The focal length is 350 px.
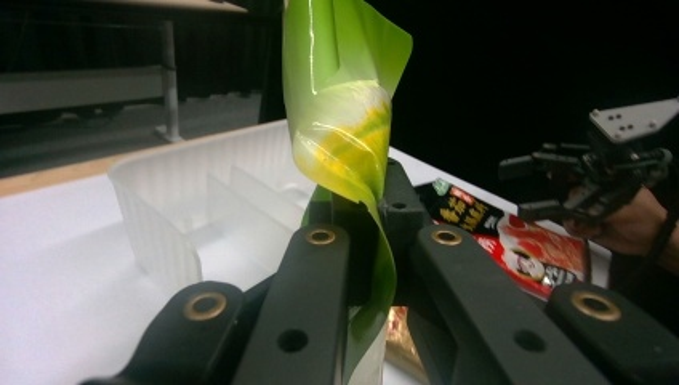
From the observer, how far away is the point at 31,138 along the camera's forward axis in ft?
5.275

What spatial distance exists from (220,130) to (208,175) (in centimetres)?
184.8

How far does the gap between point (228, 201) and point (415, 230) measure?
0.908 feet

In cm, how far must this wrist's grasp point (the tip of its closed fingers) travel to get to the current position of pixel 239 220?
24.3

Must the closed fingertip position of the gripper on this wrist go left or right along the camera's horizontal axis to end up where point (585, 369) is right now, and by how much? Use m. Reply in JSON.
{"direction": "right", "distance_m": 0.022}

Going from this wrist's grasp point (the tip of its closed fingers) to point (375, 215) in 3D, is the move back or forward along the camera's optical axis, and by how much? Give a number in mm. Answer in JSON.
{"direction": "back", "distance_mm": 28}

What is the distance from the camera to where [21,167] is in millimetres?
1414

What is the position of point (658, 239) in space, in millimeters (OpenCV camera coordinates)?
(364, 53, 393)

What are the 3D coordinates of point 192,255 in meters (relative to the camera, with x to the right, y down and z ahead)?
(-0.091, 0.039, 0.216)

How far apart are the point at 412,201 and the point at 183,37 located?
89.95 inches

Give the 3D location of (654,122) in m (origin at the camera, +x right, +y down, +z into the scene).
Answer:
(0.309, -0.069, 0.339)

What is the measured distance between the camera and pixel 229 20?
1.248 meters

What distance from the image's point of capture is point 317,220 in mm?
92

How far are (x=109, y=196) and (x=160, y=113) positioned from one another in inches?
78.14

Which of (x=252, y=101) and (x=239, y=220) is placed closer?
(x=239, y=220)

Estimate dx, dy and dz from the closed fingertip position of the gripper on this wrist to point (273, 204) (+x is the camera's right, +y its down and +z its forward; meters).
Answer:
(-0.073, 0.009, 0.220)

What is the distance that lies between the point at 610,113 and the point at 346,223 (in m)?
0.411

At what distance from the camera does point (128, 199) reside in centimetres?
25.3

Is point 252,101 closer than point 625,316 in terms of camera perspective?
No

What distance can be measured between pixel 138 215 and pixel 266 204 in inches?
4.44

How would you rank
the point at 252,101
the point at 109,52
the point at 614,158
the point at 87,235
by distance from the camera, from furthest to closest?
1. the point at 252,101
2. the point at 109,52
3. the point at 614,158
4. the point at 87,235

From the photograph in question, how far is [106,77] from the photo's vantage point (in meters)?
1.547

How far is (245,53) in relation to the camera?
7.785ft

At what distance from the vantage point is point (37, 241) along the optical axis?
30.2cm

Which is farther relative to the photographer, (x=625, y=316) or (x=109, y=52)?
(x=109, y=52)

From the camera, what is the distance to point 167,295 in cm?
28.2

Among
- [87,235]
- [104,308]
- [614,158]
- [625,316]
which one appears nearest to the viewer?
[625,316]
